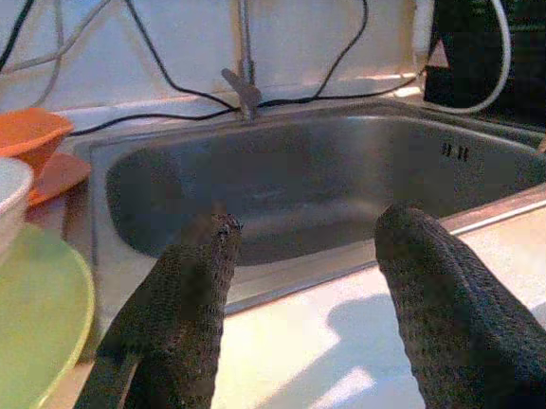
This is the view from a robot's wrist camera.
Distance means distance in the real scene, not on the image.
distance pixel <131, 176> and pixel <316, 270>
Say it as you would aloud.
thirteen inches

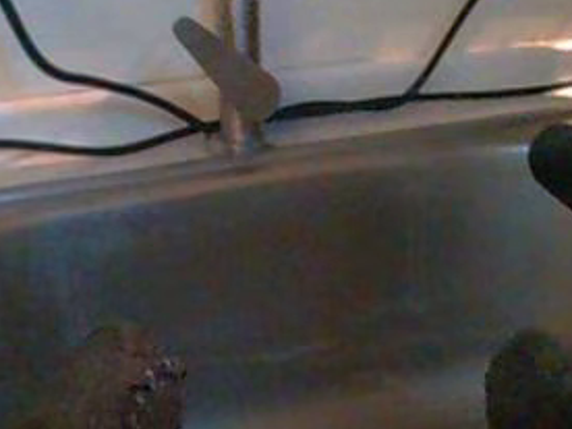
distance pixel <465, 15> and pixel <154, 13>
Say it as you would aloud.
eight inches

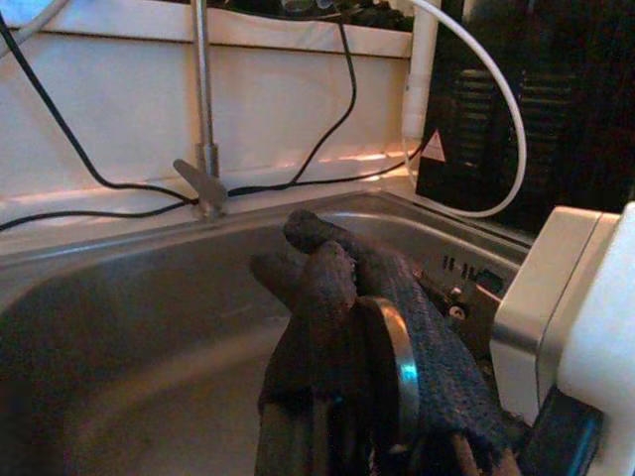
distance pixel <495, 344> and pixel <298, 117>
Say it as you would aloud.
twenty-one inches

